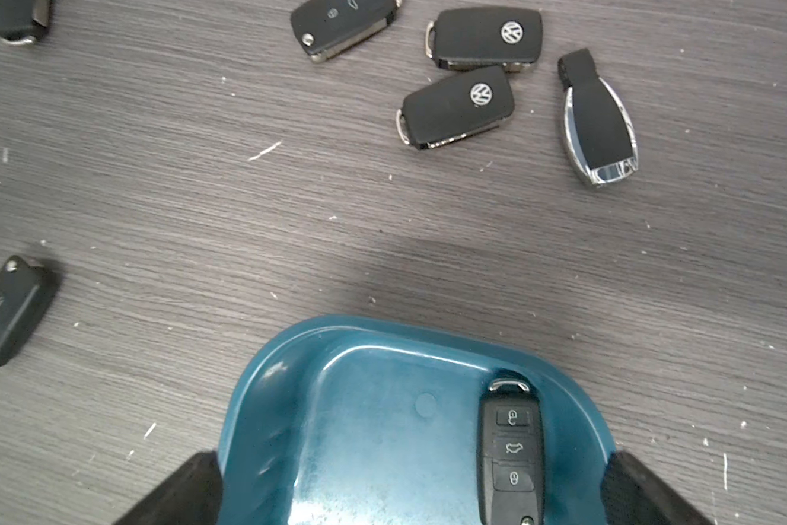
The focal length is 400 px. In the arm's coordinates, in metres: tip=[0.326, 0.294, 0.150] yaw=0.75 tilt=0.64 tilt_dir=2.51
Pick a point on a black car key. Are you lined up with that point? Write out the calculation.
Black car key: at (355, 7)
Spot straight below the gripper: (458, 383)
Gap right in the image ≈ -0.060 m
Gap up in the image ≈ 0.207 m
Image right, in the arm's axes = (cos(yaw), sin(yaw)) = (cos(0.75), sin(0.75)) = (0.732, 0.682)
Image up, in the arm's axes = (-sin(yaw), cos(yaw)) = (-0.682, 0.732)
Move = gap right × image right + gap up × image up = -0.060 × (0.732, 0.682) + 0.207 × (-0.682, 0.732) = (-0.185, 0.111) m
New position = tip + move = (0.326, 0.294) + (-0.185, 0.111) = (0.141, 0.405) m
Length of the move = √((-0.185)² + 0.111²) = 0.216 m
Lined up (within 0.02 m)? 0.216 ≥ 0.02, so no
